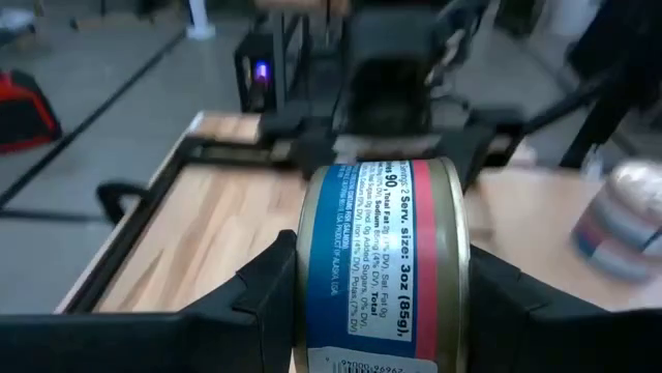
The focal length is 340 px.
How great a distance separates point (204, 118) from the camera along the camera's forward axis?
0.781 m

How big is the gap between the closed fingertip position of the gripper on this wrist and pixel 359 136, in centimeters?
14.3

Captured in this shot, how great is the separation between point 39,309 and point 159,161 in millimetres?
954

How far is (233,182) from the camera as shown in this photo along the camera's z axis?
624 mm

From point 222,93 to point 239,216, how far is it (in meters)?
2.363

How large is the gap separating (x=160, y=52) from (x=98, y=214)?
2.156 m

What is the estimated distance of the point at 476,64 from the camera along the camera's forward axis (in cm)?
314.3

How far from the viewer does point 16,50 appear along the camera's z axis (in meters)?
2.984

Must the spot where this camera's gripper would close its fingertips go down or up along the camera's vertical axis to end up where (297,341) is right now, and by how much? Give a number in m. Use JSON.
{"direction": "down", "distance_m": 0.021}

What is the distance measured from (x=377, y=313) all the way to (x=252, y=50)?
7.121ft

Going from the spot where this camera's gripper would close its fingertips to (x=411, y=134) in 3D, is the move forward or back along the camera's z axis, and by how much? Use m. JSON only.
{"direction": "forward", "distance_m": 0.127}

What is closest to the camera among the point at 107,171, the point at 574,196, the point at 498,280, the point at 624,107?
the point at 498,280

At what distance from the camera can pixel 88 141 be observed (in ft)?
6.897

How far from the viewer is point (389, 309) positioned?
8.0 centimetres

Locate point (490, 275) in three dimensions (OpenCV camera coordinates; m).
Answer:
(0.034, 0.018, 0.072)

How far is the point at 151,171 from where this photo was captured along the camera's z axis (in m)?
1.928

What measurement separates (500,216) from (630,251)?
4.62 inches

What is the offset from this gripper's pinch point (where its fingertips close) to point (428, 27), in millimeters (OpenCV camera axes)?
(46, -116, 89)

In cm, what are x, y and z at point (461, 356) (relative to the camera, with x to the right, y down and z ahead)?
(3.0, 4.0, 7.9)

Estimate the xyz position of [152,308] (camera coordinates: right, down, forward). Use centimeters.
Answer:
(-23.7, 15.5, 43.4)

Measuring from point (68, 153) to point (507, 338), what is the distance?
255.4 cm

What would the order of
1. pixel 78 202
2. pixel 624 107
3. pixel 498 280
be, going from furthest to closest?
1. pixel 78 202
2. pixel 624 107
3. pixel 498 280

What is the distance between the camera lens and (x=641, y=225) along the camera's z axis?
11.24 inches

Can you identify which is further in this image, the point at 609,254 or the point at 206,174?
the point at 206,174

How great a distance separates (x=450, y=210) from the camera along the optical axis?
0.288 ft

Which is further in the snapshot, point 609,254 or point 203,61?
point 203,61

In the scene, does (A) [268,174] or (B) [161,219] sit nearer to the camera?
(B) [161,219]
